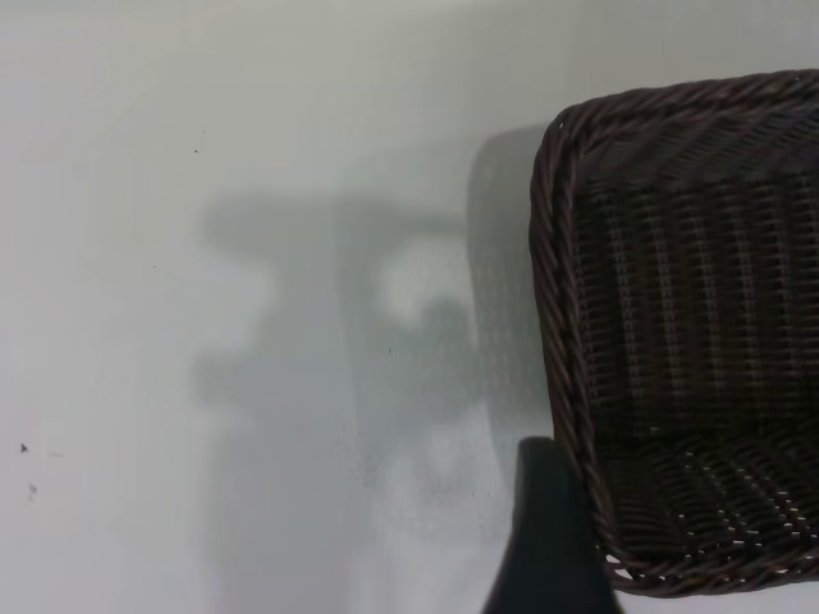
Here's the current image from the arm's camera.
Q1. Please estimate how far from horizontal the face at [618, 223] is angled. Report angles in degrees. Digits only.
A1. 1

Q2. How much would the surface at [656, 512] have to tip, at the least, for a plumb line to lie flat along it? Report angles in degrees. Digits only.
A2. 16

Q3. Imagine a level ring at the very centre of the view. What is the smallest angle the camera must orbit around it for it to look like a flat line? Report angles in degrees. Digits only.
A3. 85

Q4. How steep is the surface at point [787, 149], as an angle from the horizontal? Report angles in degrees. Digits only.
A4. 80

